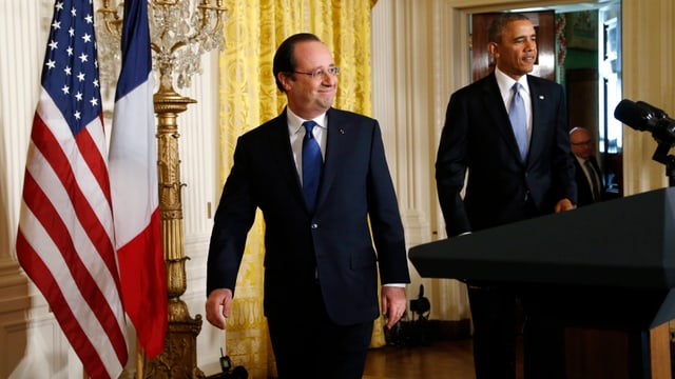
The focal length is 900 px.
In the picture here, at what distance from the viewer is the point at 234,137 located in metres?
5.13

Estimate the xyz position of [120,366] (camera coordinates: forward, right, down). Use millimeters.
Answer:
(3426, -823, 675)

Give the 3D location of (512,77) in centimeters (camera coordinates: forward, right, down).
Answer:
(373, 72, -46)

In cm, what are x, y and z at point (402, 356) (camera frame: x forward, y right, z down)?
(619, 45, 115)

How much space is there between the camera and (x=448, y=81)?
22.1 feet

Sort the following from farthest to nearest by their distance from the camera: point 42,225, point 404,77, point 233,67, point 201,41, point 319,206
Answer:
point 404,77, point 233,67, point 201,41, point 42,225, point 319,206

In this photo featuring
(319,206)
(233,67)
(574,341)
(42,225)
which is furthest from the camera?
(233,67)

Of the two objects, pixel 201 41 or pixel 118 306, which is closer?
pixel 118 306

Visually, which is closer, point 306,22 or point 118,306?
point 118,306

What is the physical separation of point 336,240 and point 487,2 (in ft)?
14.3

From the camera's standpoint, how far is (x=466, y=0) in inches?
264

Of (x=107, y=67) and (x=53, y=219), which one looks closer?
(x=53, y=219)

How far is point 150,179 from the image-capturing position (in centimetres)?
355

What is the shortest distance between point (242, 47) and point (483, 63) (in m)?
2.38

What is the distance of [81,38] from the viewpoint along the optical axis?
3369mm

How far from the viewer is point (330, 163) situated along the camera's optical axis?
2.71 meters

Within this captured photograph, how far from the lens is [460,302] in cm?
682

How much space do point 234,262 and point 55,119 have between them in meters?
0.99

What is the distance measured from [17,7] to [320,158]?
174 centimetres

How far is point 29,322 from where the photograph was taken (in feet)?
12.3

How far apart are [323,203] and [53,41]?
1.29m

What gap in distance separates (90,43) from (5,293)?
1084mm

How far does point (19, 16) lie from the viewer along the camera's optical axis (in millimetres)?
3748
